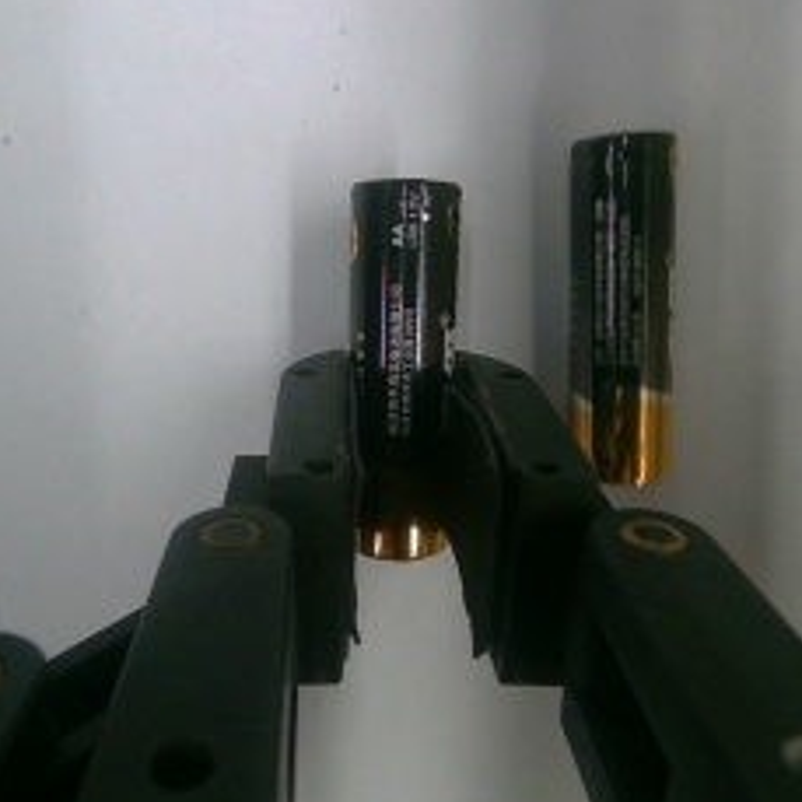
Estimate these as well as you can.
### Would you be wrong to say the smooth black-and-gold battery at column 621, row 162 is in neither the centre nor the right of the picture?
yes

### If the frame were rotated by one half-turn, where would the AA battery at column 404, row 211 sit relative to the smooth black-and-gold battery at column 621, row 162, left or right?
right

